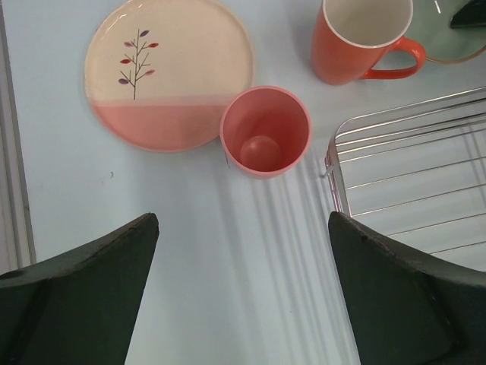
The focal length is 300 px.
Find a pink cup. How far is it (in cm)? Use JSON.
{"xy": [266, 129], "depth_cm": 33.7}
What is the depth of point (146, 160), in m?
0.36
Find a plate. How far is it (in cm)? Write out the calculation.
Location: (168, 64)
Opposite edges: (85, 76), (253, 76)
Size in pixels = 253 - 85 = 168 px
Physical size ≈ 20.6 cm
Distance = focal length * physical size / size in pixels = 300 * 20.6 / 168 = 36.8 cm
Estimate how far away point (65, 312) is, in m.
0.07
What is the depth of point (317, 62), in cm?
33.4
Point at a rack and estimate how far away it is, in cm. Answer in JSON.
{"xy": [405, 166], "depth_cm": 35.3}
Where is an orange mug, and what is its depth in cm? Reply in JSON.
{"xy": [357, 32], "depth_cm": 32.9}
